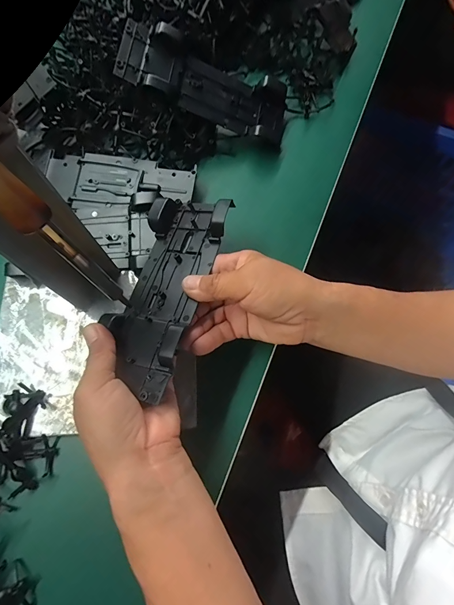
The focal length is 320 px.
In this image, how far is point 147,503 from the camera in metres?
0.204

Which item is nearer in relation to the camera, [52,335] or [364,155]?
[52,335]

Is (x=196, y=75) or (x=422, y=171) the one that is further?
(x=422, y=171)

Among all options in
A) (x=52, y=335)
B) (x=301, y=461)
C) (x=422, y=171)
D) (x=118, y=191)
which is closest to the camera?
(x=52, y=335)

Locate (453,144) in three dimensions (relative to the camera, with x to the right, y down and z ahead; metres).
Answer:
(0.570, -0.397, 0.813)

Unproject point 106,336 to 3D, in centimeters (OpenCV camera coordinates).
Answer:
(-9.4, 2.6, 25.1)

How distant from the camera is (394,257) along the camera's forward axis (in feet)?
3.578

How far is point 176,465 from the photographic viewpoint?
22.1cm

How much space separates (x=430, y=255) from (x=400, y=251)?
8.6 centimetres

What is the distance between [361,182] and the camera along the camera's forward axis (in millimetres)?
996

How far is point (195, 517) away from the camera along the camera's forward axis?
0.709 feet

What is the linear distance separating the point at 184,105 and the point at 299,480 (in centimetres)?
58.8

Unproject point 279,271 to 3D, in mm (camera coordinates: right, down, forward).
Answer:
(39, -24, 244)

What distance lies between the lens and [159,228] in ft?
1.029

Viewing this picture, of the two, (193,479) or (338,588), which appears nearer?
(193,479)

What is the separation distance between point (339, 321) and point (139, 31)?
36.2cm

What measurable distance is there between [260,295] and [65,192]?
0.262 metres

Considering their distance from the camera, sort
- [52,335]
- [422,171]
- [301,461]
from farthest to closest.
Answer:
[422,171], [301,461], [52,335]

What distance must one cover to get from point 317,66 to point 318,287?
0.356m

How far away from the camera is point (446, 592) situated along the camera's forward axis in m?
0.193

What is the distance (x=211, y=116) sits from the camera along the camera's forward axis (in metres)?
0.368

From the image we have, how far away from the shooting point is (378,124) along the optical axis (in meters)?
0.854

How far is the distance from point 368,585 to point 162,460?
0.958ft
